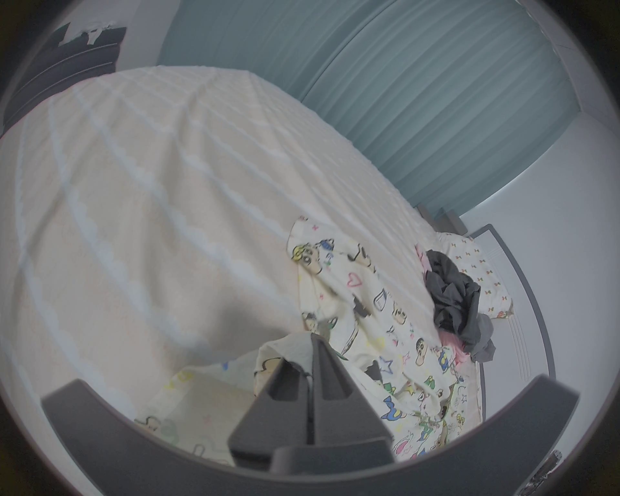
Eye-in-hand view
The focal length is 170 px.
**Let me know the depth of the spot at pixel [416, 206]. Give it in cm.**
140.6 cm

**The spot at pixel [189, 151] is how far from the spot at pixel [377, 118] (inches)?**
49.7 in

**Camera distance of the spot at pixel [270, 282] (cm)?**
16.6 cm

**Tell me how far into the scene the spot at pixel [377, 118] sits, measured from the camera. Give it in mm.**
941 mm

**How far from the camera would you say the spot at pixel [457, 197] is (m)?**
1.211 m

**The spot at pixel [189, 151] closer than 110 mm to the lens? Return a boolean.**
false

